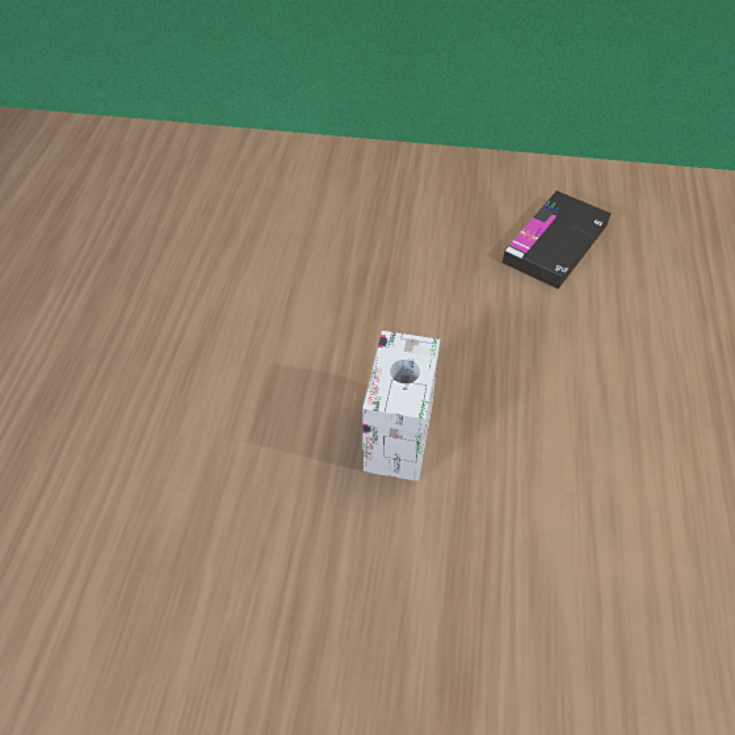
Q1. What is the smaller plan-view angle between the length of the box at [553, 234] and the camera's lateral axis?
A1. 54°

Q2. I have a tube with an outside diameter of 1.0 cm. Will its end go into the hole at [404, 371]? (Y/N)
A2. Y

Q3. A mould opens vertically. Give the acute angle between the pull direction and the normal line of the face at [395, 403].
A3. 0°

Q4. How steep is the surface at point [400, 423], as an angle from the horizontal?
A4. 90°

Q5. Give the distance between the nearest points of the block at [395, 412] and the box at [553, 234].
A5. 16.2 cm

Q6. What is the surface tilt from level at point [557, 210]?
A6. 0°

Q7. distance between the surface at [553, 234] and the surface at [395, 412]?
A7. 27.6 cm

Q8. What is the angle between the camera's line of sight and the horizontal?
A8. 53°

